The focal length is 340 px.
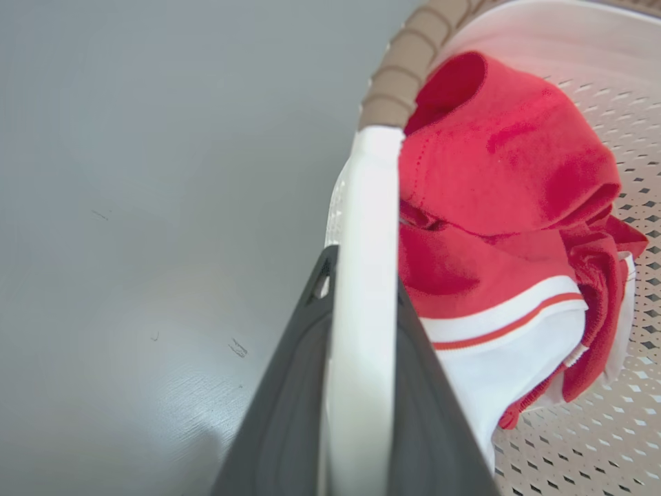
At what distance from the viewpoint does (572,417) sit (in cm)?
21.6

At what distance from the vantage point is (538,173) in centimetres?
12.2

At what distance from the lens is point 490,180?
0.118 m

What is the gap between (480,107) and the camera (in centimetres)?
11.0

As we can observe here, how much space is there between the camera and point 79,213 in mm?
232

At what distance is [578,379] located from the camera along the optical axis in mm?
189

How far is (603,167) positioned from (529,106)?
0.037 metres

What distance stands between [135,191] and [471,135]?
0.731 ft

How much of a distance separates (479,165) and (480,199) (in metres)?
0.012

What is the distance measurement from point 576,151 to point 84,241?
28.8 cm

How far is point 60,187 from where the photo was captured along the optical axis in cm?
23.1

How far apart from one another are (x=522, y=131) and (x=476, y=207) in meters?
0.033

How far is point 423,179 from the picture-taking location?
4.22 inches

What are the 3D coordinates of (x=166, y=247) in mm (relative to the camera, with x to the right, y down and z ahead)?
(-116, -1, 240)

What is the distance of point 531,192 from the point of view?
0.123 m

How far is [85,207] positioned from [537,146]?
0.889 feet

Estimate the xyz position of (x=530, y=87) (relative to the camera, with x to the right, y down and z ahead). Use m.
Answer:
(0.072, -0.057, 0.114)

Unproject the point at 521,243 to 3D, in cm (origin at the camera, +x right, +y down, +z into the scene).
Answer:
(7.6, -0.2, 13.0)
